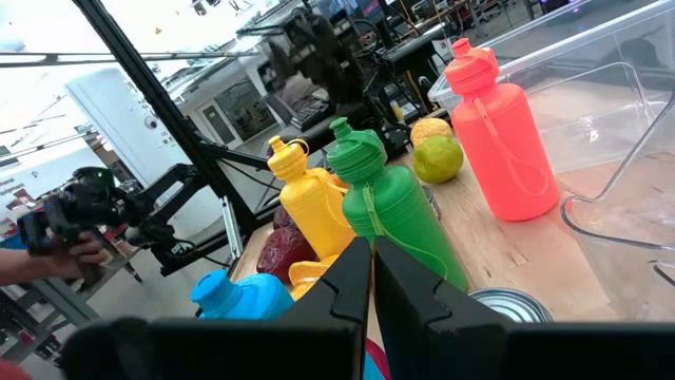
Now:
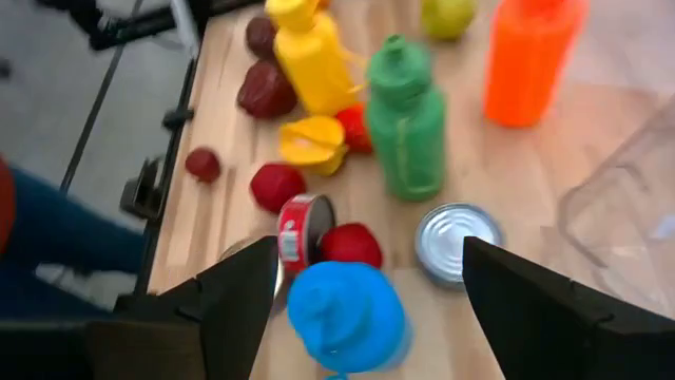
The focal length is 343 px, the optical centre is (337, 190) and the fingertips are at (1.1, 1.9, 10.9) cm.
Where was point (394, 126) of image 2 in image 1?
[363, 200]
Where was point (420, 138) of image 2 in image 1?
[394, 208]
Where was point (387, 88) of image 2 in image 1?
[339, 158]
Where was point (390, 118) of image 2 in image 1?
[359, 197]
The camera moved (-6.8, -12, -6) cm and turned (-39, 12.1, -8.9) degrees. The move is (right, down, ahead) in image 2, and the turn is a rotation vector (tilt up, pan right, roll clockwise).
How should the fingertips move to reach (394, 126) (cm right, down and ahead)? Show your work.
In image 1: (363, 200)
Lens distortion: small
Corrected for the turn = (363, 200) rotated by (39, -12.1, 8.9) degrees = (304, -74)
Parallax in y = -74 − 126 = -200 px
Pixels from centre = -74 − 190 = -264 px
Depth = (focal length × move down − pixels from centre × move ahead) / parallax = (343 × (-12) − (-264) × (-6)) / (-200) = (-4116 − 1584) / (-200) = -5700 / (-200) = 28.5 cm
Right of the camera = (x − centre x) × depth / focal length = (394 − 337) × 28.5 / 343 = 4.7 cm
Down from the camera = (y − centre y) × depth / focal length = (126 − 190) × 28.5 / 343 = -5.3 cm
From the fingertips = (right, down, depth) − fingertips = (4.7, -5.3, 28.5) − (1.1, 1.9, 10.9) = (3.6, -7.2, 17.6) cm
Between the fingers? no
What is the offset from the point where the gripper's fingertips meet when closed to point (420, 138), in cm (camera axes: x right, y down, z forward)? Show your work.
In image 1: (394, 208)
Lens distortion: small
Corrected for the turn = (394, 208) rotated by (39, -12.1, 8.9) degrees = (340, -52)
Parallax in y = -52 − 138 = -190 px
Pixels from centre = -52 − 190 = -242 px
Depth = (focal length × move down − pixels from centre × move ahead) / parallax = (343 × (-12) − (-242) × (-6)) / (-190) = (-4116 − 1452) / (-190) = -5568 / (-190) = 29.3 cm
Right of the camera = (x − centre x) × depth / focal length = (420 − 337) × 29.3 / 343 = 7.1 cm
Down from the camera = (y − centre y) × depth / focal length = (138 − 190) × 29.3 / 343 = -4.4 cm
From the fingertips = (right, down, depth) − fingertips = (7.1, -4.4, 29.3) − (1.1, 1.9, 10.9) = (6.0, -6.3, 18.4) cm
Between the fingers? no
